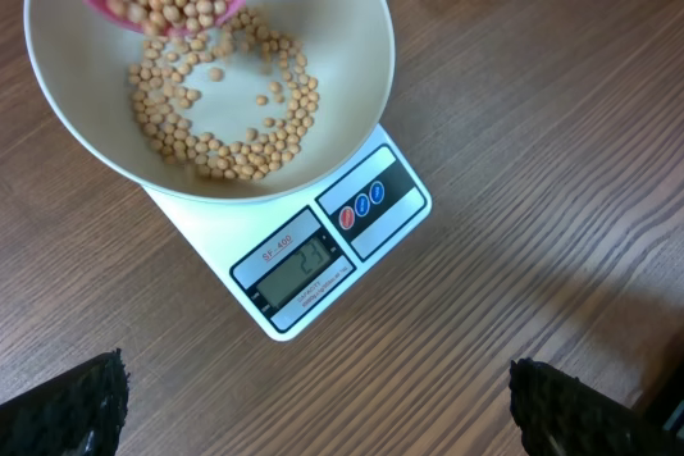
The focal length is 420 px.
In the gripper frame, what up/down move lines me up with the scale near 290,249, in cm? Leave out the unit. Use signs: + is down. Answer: 5.7
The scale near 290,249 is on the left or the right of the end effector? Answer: left
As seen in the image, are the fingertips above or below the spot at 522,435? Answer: above
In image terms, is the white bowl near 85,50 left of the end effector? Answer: yes
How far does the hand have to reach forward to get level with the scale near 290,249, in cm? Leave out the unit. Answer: 16.7
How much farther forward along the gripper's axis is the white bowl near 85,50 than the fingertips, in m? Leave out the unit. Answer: 0.154
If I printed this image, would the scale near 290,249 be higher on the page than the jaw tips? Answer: yes
